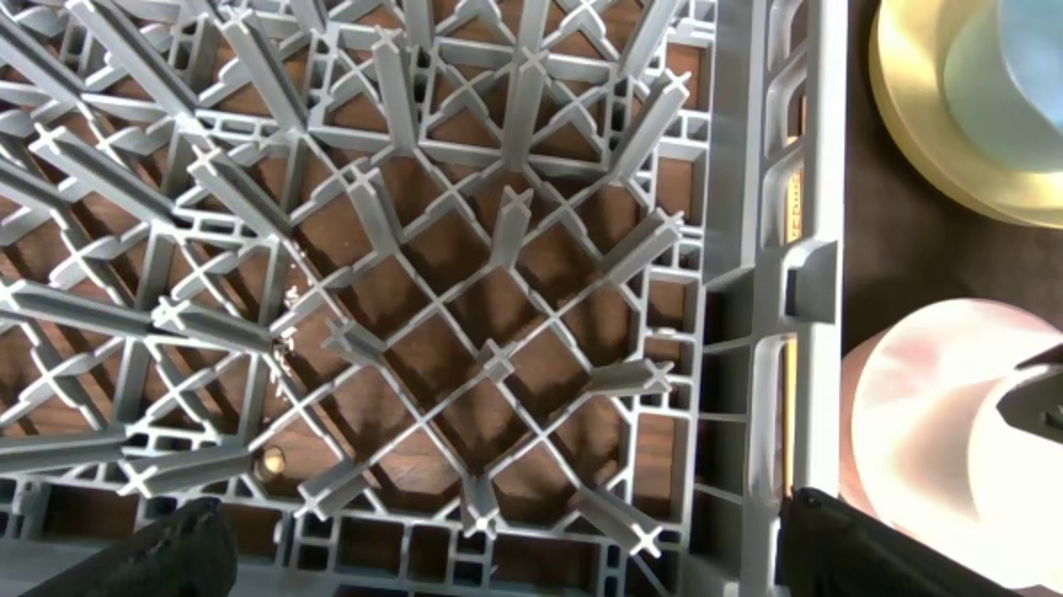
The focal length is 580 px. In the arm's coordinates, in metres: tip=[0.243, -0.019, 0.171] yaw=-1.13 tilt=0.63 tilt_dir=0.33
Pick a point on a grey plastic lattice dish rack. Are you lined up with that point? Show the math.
Grey plastic lattice dish rack: at (86, 109)
Going straight down, the gripper lands at: (465, 457)
Offset right in the picture ≈ -0.181 m
Offset up in the picture ≈ 0.157 m
Picture right, in the arm's axes = (cos(yaw), sin(yaw)) = (cos(-1.13), sin(-1.13)) = (0.427, -0.904)
Picture up, in the arm's axes = (-sin(yaw), cos(yaw)) = (0.904, 0.427)
Move = offset right × picture right + offset up × picture up = -0.181 × (0.427, -0.904) + 0.157 × (0.904, 0.427) = (0.065, 0.231) m
Target = tip + move = (0.243, -0.019) + (0.065, 0.231) = (0.308, 0.212) m
Distance to move = √(0.065² + 0.231²) = 0.240 m
Lined up (within 0.02 m)? 0.240 ≥ 0.02, so no
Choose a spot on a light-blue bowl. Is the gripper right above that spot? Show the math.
Light-blue bowl: at (1005, 52)
Going straight down, the gripper lands at: (465, 457)
Offset right in the picture ≈ 0.240 m
Offset up in the picture ≈ 0.186 m
Picture right, in the arm's axes = (cos(yaw), sin(yaw)) = (cos(-1.13), sin(-1.13)) = (0.427, -0.904)
Picture up, in the arm's axes = (-sin(yaw), cos(yaw)) = (0.904, 0.427)
Move = offset right × picture right + offset up × picture up = 0.240 × (0.427, -0.904) + 0.186 × (0.904, 0.427) = (0.271, -0.138) m
Target = tip + move = (0.243, -0.019) + (0.271, -0.138) = (0.514, -0.157) m
Distance to move = √(0.271² + (-0.138)²) = 0.304 m
Lined up (within 0.02 m)? 0.304 ≥ 0.02, so no
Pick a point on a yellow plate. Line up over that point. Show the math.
Yellow plate: at (1017, 196)
Going straight down, the gripper lands at: (465, 457)
Offset right in the picture ≈ 0.284 m
Offset up in the picture ≈ 0.136 m
Picture right, in the arm's axes = (cos(yaw), sin(yaw)) = (cos(-1.13), sin(-1.13)) = (0.427, -0.904)
Picture up, in the arm's axes = (-sin(yaw), cos(yaw)) = (0.904, 0.427)
Move = offset right × picture right + offset up × picture up = 0.284 × (0.427, -0.904) + 0.136 × (0.904, 0.427) = (0.244, -0.199) m
Target = tip + move = (0.243, -0.019) + (0.244, -0.199) = (0.487, -0.218) m
Distance to move = √(0.244² + (-0.199)²) = 0.315 m
Lined up before moving (within 0.02 m)? 0.315 ≥ 0.02, so no
